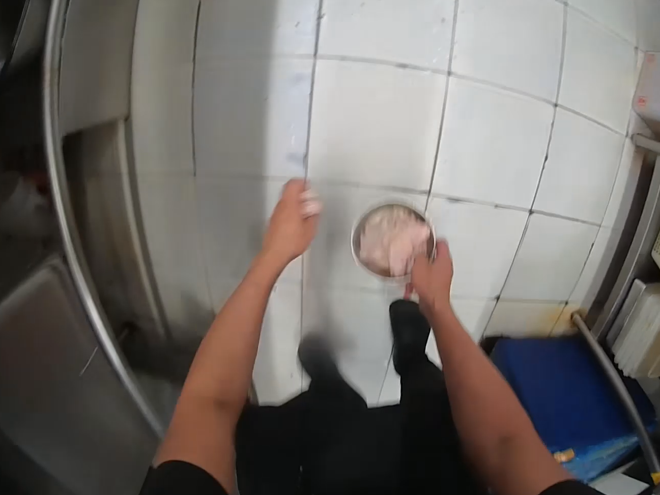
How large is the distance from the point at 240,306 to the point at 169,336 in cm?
82.0

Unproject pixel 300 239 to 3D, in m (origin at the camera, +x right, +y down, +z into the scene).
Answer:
(-0.047, -0.013, 0.500)

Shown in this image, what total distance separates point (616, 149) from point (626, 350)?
604 millimetres

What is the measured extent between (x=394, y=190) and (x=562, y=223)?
52.5 centimetres

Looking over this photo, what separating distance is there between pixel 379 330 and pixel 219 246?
0.52 metres

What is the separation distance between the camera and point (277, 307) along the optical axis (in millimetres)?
960

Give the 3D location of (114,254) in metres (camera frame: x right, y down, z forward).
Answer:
(-0.749, 0.022, 0.899)

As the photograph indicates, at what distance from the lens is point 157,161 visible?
0.75m

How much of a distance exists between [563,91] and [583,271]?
0.59m

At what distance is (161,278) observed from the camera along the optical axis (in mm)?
929

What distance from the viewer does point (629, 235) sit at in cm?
64.0

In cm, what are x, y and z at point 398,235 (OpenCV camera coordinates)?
(12.3, -2.1, 55.2)

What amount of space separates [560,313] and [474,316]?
1.188 ft

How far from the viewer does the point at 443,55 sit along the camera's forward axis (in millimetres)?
567

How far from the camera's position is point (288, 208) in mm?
506

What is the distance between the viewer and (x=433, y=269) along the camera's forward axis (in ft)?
1.65

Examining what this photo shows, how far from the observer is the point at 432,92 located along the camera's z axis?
2.008ft

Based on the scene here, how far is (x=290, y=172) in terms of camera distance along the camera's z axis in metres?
0.74
